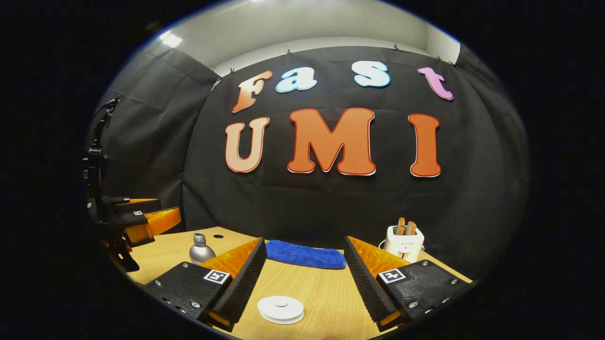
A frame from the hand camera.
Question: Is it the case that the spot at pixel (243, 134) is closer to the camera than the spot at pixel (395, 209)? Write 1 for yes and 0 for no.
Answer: 0

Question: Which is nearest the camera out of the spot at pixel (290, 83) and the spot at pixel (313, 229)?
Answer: The spot at pixel (313, 229).

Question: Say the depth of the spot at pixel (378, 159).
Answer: 20.1 in.

